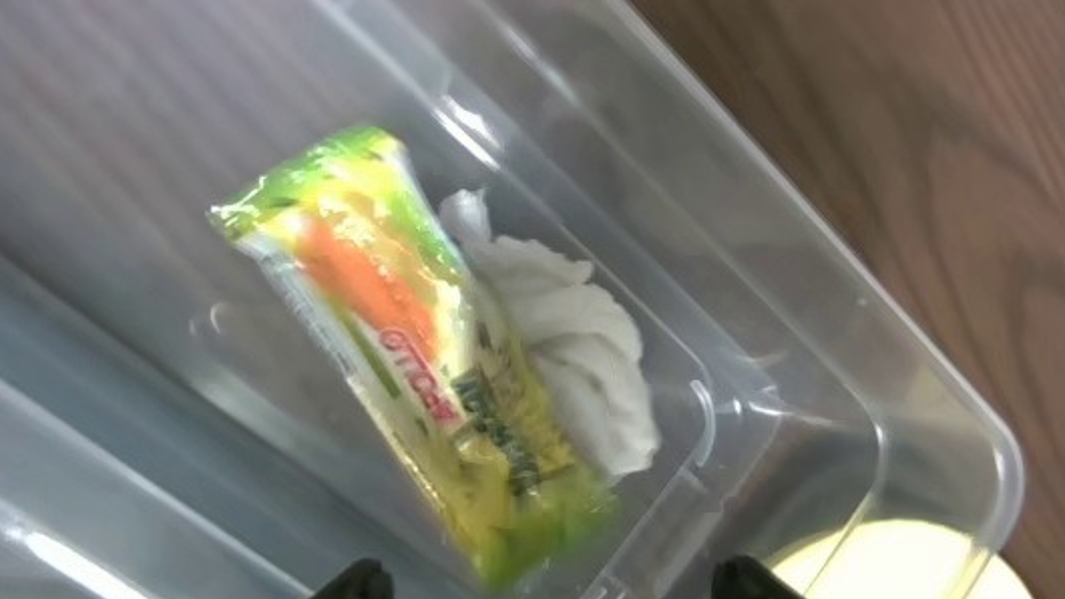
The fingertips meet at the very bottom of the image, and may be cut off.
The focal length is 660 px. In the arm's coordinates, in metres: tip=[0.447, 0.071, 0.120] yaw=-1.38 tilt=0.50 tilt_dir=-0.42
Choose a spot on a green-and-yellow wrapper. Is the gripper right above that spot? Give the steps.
Green-and-yellow wrapper: pixel (334, 226)
Spot straight below the gripper: (444, 463)
Offset right in the image ≈ -0.029 m
Offset up in the image ≈ 0.065 m
Image right, in the arm's axes = (cos(yaw), sin(yaw)) = (cos(-1.38), sin(-1.38)) = (0.190, -0.982)
Image up, in the arm's axes = (-sin(yaw), cos(yaw)) = (0.982, 0.190)
Move = offset right * image right + offset up * image up = -0.029 * (0.190, -0.982) + 0.065 * (0.982, 0.190) = (0.058, 0.041) m
Target = tip + move = (0.447, 0.071) + (0.058, 0.041) = (0.505, 0.112) m
Length of the move = sqrt(0.058^2 + 0.041^2) = 0.071 m
Lined up (within 0.02 m)? 0.071 >= 0.02, so no
